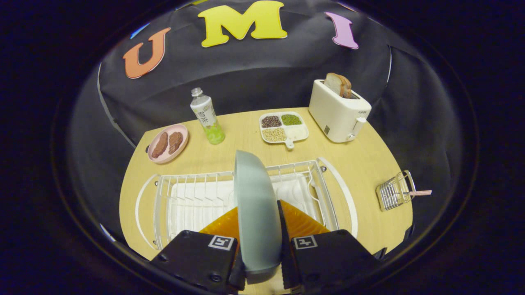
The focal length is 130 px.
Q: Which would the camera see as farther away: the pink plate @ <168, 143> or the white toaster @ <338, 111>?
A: the pink plate
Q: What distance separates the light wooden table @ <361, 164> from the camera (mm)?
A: 374 millimeters
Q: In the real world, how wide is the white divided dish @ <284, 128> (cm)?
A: 17.4 centimeters
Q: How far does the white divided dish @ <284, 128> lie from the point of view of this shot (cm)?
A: 47.0 centimeters
